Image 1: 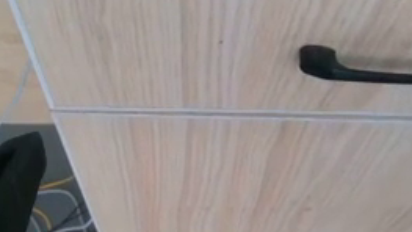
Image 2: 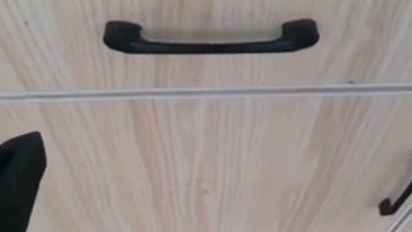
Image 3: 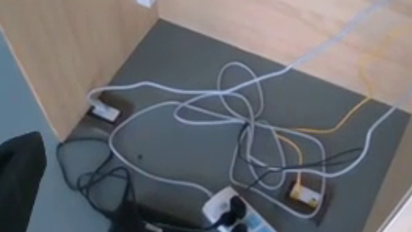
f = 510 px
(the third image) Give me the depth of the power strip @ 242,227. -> Its depth is about 1062mm.
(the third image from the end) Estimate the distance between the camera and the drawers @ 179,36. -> The drawers @ 179,36 sit about 304mm away.
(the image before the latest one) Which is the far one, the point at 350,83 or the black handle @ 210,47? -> The point at 350,83, by depth.
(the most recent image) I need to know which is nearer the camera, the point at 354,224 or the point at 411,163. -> The point at 411,163 sits closer.
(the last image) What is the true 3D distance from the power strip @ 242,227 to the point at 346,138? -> Roughly 322mm.
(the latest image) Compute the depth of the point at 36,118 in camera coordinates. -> Roughly 1220mm.
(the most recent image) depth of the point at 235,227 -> I'd estimate 1060mm.
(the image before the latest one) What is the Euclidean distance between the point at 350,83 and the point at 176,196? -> 225mm or so.
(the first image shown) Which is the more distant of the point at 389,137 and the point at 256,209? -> the point at 256,209
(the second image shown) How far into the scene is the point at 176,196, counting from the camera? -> Depth: 522mm.
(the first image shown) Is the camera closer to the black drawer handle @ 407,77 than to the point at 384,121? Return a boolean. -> True
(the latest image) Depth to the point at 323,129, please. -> I'd estimate 1183mm.
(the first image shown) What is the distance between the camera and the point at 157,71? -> I'd say 329mm.
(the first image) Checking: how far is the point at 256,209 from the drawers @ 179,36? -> ~253mm
